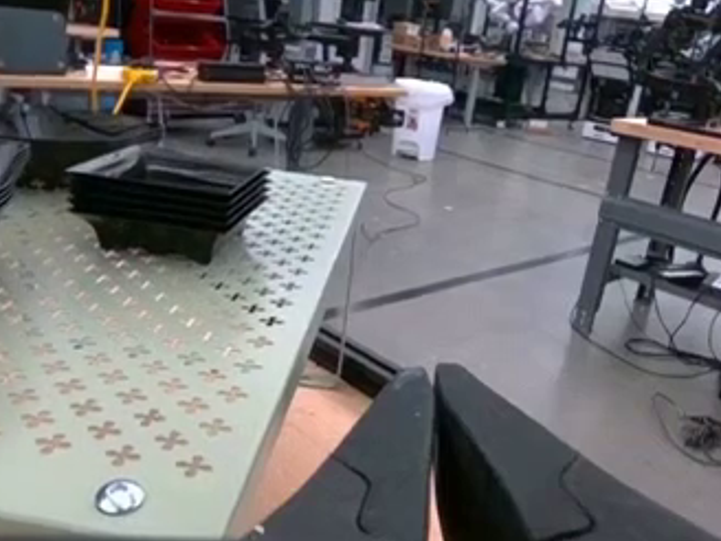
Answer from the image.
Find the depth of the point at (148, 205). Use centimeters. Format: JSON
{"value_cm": 27.0}
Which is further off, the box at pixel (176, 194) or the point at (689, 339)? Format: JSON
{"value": "point at (689, 339)"}
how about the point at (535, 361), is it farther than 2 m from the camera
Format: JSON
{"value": true}
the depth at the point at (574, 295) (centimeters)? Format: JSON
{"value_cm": 314.6}
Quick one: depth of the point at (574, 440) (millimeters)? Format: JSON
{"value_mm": 2068}
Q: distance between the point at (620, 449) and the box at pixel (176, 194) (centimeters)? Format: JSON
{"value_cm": 204.4}
